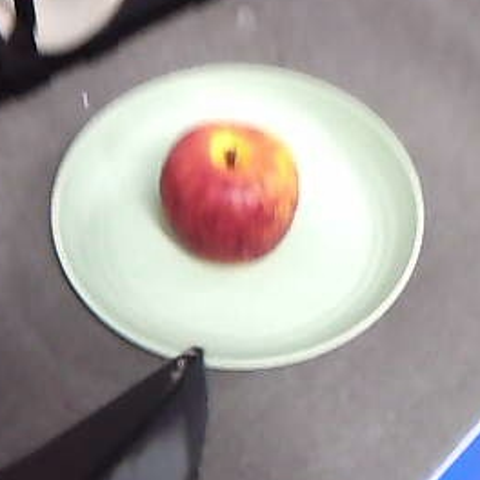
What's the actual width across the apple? 70 millimeters
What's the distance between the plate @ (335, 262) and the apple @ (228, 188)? 83 millimeters
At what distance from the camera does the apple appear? 407 millimeters
